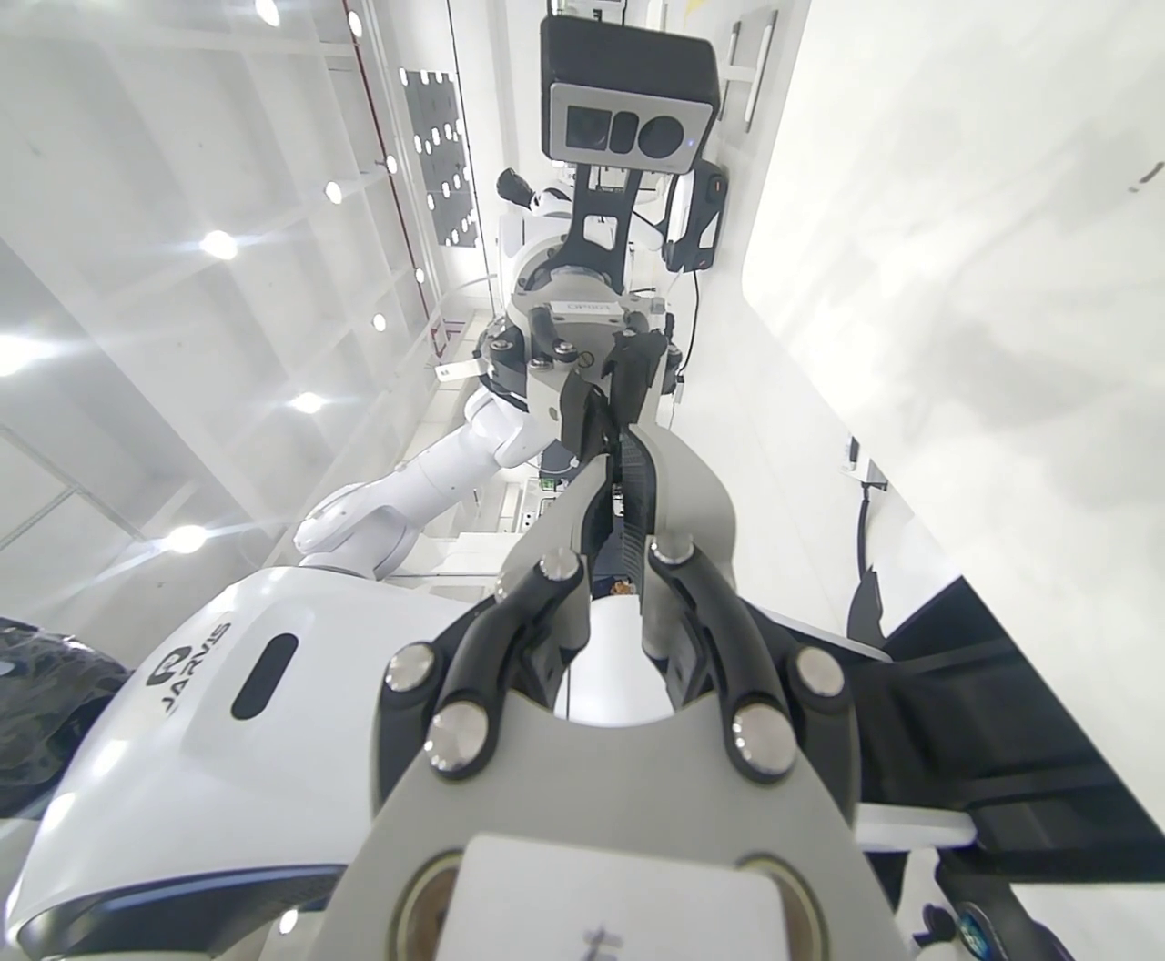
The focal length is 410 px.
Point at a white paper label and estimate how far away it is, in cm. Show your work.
Pixel: (523, 899)
Edge pixels: (453, 897), (779, 897)
Span in the image = 779 - 453 = 326 px
Real span ≈ 3.5 cm
Distance from the camera = focal length × real span / span in the image = 410 × 3.5 / 326 = 4.4 cm
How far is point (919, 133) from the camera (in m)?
0.309
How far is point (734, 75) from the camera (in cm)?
238.1
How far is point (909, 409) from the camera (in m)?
0.310
